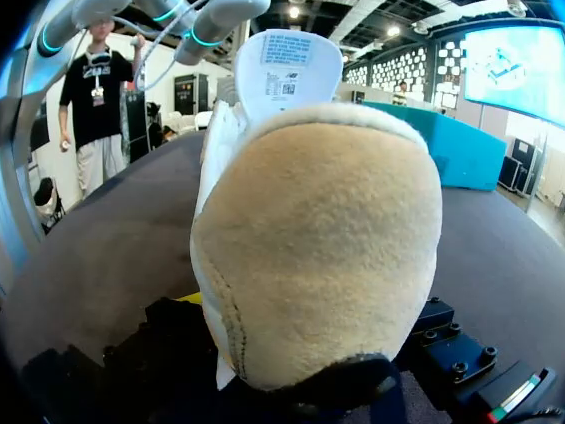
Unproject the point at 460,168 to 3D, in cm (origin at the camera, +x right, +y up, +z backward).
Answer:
(36.3, 9.2, -31.2)

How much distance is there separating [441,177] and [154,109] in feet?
12.196

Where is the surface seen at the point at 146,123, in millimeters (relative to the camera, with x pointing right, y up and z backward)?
(-2018, 1277, -2418)

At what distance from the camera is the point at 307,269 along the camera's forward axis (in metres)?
0.044

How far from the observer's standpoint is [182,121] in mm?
3470

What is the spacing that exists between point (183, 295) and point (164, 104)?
15.191 feet

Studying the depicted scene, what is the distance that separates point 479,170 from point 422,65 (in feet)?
21.651

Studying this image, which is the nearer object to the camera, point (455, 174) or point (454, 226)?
point (454, 226)

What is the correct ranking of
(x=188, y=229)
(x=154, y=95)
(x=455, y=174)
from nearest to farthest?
(x=188, y=229) → (x=455, y=174) → (x=154, y=95)

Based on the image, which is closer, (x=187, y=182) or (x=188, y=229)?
(x=188, y=229)

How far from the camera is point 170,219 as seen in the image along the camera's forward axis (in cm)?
21.8

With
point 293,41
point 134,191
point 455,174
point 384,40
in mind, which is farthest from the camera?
point 384,40

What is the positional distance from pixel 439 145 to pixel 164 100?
4669 mm

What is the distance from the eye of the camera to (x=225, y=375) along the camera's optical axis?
85 mm

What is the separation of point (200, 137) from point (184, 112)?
171.06 inches

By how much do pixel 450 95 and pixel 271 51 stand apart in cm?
639.7

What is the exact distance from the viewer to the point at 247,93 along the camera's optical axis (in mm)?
129

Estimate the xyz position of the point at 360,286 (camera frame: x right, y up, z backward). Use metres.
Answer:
(0.018, -0.017, -0.044)

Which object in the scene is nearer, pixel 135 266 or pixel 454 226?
pixel 135 266

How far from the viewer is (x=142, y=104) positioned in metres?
2.225

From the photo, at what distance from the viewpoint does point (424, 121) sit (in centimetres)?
29.7

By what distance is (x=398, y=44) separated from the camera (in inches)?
167.30

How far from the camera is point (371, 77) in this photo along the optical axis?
5.354m
